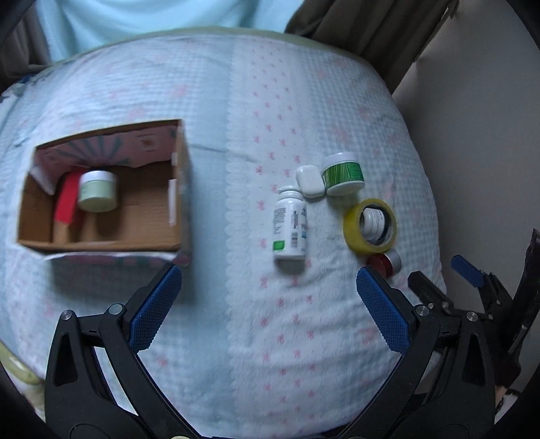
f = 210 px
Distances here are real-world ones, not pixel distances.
As the crow flies, the spot at pixel (220,338) to the spot at pixel (324,151) is 14.4 inches.
The distance between the lens and the spot at pixel (255,261) is 11.7 inches.
The real-world distance between the spot at pixel (364,354) and the spot at pixel (255,261) is approximately 10.2 inches.
Comparing the spot at pixel (364,354) and the spot at pixel (324,151), the more distant object is the spot at pixel (324,151).
When the spot at pixel (269,356) and the spot at pixel (218,74) are compared by distance to the camera, the closer is the spot at pixel (269,356).
